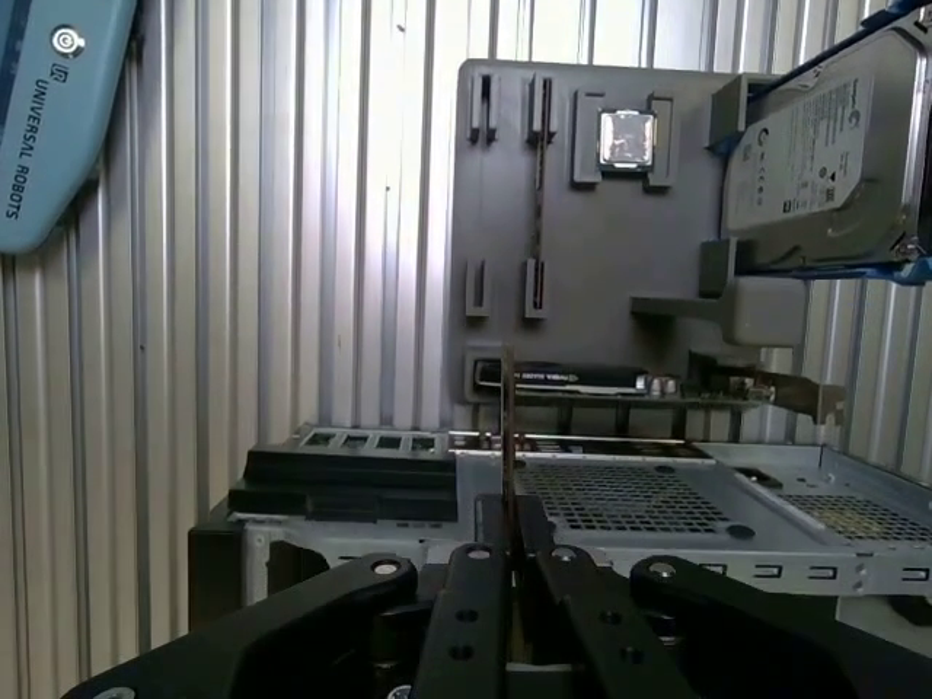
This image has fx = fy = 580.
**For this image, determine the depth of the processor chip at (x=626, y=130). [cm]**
34.6

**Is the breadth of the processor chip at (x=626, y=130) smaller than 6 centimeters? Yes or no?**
Yes.

